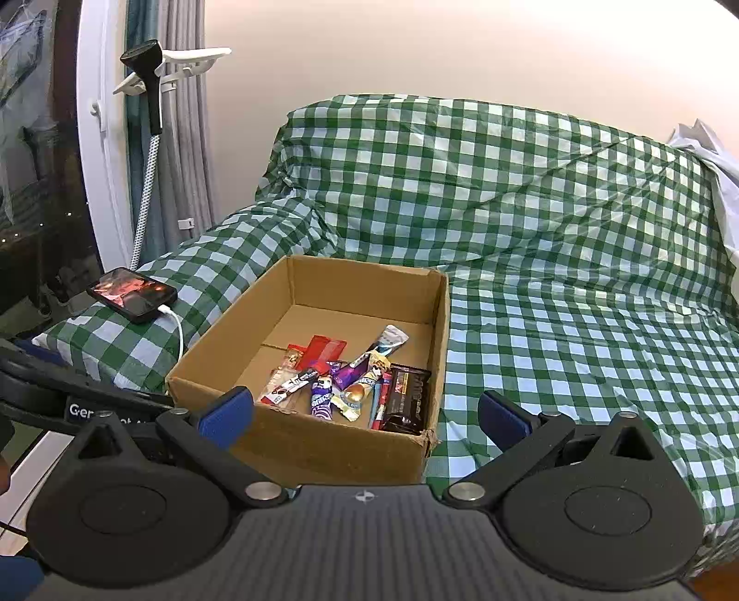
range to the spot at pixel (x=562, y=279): 726 mm
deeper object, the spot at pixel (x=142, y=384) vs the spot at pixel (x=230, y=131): The spot at pixel (x=230, y=131)
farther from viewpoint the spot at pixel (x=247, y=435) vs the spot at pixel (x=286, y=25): The spot at pixel (x=286, y=25)
